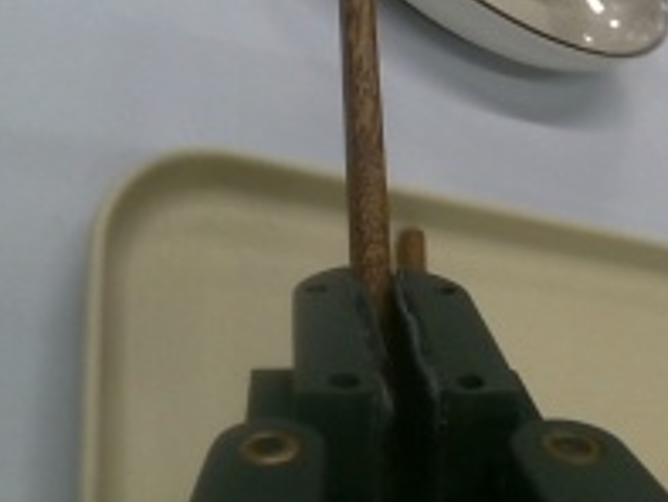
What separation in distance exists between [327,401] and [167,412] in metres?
0.080

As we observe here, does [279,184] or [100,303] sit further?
[279,184]

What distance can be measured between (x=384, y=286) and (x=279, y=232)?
85 millimetres

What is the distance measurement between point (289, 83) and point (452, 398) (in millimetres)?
175

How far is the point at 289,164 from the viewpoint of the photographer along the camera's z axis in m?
0.189

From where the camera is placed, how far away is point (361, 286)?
4.00 inches

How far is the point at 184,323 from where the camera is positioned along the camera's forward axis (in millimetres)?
159

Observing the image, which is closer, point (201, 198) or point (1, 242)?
point (1, 242)

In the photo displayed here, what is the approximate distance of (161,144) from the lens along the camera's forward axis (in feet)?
0.633

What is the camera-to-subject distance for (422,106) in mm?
259

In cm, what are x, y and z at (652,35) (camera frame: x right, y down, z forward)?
(12.9, -8.7, 30.7)

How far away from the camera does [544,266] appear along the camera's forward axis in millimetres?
230

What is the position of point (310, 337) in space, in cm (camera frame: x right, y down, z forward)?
(-0.3, 1.0, 8.7)

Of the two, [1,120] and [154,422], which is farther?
[1,120]

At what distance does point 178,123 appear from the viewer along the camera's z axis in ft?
0.656

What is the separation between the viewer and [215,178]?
0.595 feet

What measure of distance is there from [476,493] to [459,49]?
244mm

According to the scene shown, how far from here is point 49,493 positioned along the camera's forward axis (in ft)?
0.426

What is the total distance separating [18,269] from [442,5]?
0.582 ft

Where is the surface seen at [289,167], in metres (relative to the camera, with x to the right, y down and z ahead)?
(-0.012, -0.021, 0.189)

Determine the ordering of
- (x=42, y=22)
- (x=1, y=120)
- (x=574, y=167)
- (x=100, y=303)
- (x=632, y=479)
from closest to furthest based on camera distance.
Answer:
(x=632, y=479)
(x=100, y=303)
(x=1, y=120)
(x=42, y=22)
(x=574, y=167)

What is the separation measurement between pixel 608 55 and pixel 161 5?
0.532 ft

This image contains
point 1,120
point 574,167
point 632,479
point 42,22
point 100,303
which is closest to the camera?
point 632,479
